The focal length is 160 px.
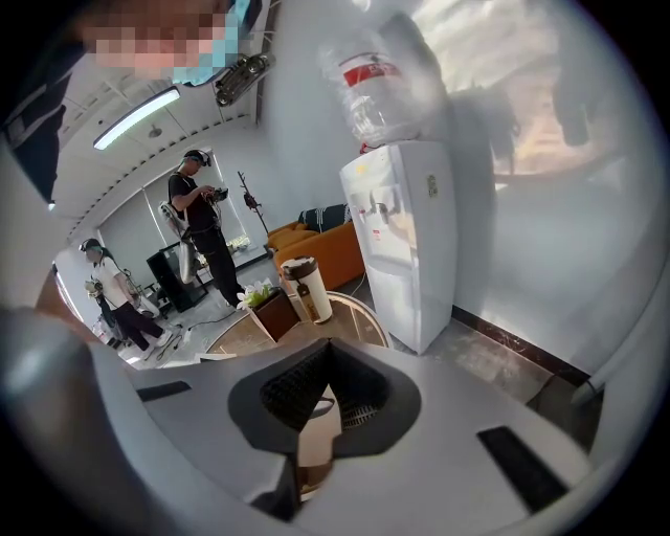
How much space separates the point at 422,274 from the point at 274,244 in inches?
56.85

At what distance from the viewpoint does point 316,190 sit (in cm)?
160.3

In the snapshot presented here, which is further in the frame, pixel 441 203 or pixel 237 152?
pixel 237 152

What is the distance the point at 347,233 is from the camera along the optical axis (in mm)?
1052

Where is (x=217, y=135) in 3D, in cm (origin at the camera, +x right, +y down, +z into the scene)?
(-220.3, -247.4, 210.5)

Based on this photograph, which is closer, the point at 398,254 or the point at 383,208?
the point at 383,208

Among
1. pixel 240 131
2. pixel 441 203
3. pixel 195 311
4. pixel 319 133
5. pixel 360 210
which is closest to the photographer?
pixel 441 203

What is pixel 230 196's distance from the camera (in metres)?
2.560

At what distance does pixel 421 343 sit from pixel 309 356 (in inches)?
28.46

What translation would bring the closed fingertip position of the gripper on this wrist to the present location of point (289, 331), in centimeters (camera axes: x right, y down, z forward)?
(-12.1, 14.6, 33.5)

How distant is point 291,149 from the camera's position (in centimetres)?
164.7

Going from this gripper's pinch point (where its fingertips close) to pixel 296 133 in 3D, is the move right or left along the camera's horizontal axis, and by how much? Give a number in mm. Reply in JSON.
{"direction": "left", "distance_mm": 368}

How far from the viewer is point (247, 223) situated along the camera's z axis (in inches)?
110.75

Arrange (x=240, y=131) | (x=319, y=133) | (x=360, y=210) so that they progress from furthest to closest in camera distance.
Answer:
(x=240, y=131)
(x=319, y=133)
(x=360, y=210)

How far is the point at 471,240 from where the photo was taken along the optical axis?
494 mm

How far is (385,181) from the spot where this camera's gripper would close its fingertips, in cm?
43.6

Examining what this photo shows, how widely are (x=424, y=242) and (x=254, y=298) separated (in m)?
0.525

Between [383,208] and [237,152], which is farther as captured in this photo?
[237,152]

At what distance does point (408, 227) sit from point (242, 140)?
3516mm

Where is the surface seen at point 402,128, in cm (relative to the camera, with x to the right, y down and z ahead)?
(21.0, -40.9, 36.3)

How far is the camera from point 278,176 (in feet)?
8.695

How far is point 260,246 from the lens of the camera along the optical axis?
3.042 metres

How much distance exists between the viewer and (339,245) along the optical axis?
3.446 ft

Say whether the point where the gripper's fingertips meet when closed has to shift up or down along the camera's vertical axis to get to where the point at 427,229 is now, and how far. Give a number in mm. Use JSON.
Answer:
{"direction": "up", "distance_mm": 157}

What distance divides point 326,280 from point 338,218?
0.525 m

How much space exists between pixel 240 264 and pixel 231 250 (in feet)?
1.083

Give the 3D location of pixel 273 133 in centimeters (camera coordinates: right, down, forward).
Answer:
(-89.3, -200.3, 192.0)
